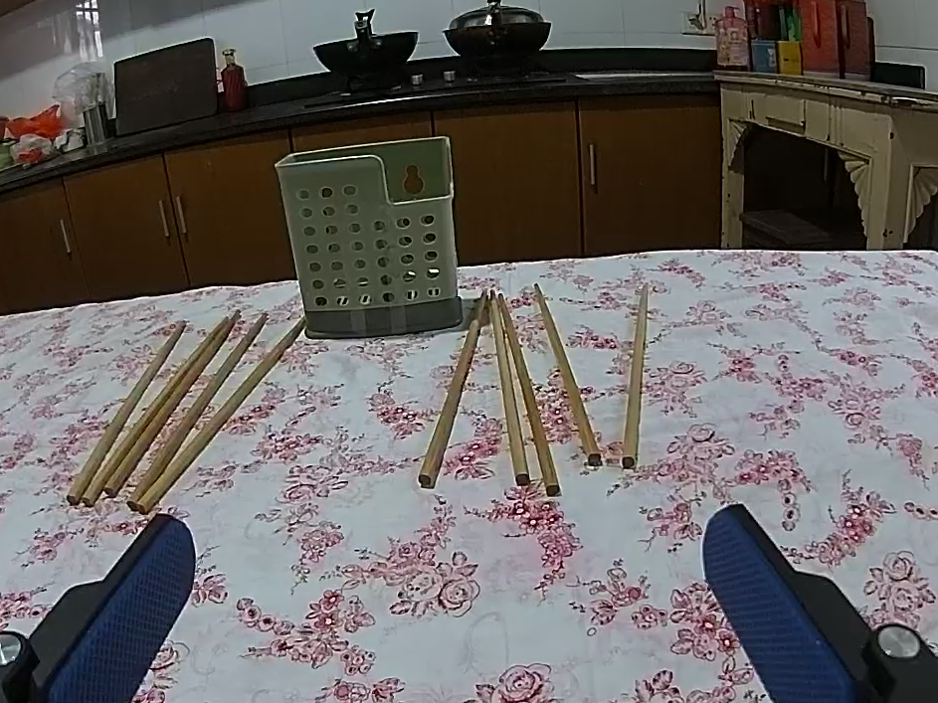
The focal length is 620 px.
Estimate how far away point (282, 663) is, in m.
0.214
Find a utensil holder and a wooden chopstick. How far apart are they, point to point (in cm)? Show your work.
Utensil holder: pixel (365, 212), depth ≈ 44.7 cm
Wooden chopstick: pixel (559, 351), depth ≈ 43.4 cm
Gap across the image ≈ 17.4 cm
Depth gap = 44.7 - 43.4 = 1.3 cm
Distance = √(gap across the image² + depth gap²) = √(17.4² + 1.3²) = 17.4 cm
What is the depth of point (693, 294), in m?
0.520
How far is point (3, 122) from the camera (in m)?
1.843
